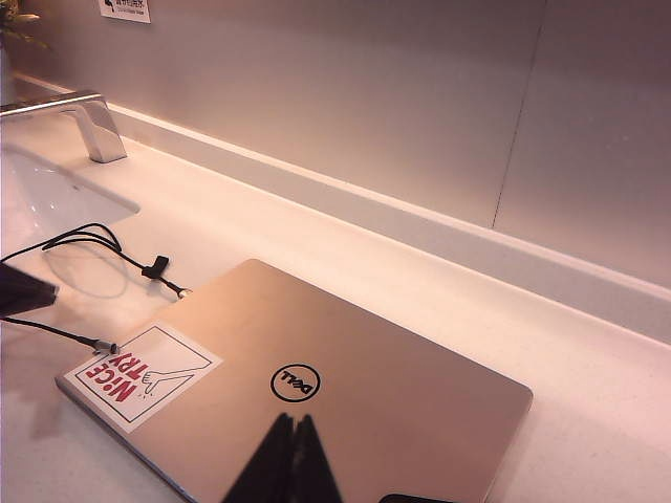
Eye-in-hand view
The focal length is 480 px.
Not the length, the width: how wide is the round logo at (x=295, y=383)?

4.0 centimetres

